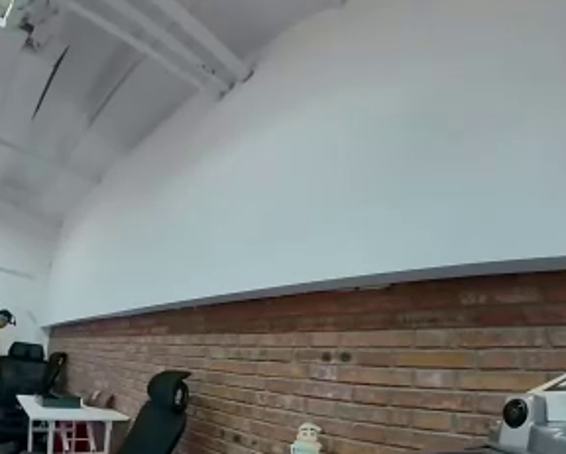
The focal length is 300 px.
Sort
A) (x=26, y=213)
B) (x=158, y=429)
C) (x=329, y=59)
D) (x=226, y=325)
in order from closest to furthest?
(x=158, y=429) → (x=226, y=325) → (x=329, y=59) → (x=26, y=213)

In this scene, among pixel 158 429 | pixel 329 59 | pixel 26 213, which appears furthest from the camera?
pixel 26 213

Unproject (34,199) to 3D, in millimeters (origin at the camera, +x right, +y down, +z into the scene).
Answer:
(-3620, -663, 3805)

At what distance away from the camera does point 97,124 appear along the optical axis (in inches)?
106.48

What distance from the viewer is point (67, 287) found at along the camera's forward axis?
2817 millimetres

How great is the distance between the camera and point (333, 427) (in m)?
0.788

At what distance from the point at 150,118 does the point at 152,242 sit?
4.767 ft

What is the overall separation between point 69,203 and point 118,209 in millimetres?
2139

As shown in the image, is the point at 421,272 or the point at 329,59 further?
the point at 329,59

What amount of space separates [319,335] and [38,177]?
13.844ft

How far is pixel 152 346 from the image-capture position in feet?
5.195

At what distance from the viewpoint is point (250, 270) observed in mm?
1140

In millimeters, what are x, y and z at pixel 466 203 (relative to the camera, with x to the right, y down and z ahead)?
(496, -89, 771)

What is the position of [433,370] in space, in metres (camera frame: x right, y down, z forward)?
(0.435, 0.379, 0.716)

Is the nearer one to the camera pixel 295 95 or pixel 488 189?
pixel 488 189

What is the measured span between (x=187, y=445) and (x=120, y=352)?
1.026m

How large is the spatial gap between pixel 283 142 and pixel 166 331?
46.04 inches

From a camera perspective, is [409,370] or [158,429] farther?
[158,429]

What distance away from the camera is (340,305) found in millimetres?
987

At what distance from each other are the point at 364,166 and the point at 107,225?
7.797ft

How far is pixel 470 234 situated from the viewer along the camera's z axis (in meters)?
0.726

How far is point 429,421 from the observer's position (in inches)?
25.52

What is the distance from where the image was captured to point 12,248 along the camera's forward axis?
3.504 metres
